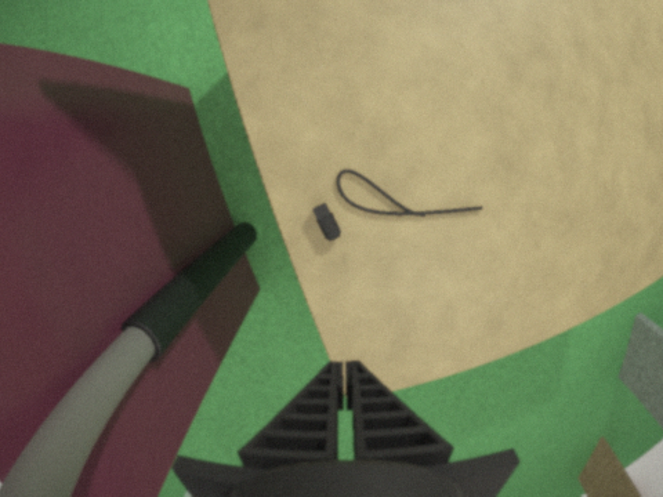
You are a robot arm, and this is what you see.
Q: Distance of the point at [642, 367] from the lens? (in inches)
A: It's roughly 41.3 in from the lens.
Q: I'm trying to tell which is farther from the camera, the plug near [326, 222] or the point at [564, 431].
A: Farther: the point at [564, 431]
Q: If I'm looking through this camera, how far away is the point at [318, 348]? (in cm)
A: Approximately 121.4 cm.
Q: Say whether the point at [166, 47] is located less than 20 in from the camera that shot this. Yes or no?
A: no
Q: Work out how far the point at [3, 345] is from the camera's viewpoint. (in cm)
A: Somewhere near 20.2 cm.
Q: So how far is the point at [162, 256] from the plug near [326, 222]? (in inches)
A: About 17.6 in apart.
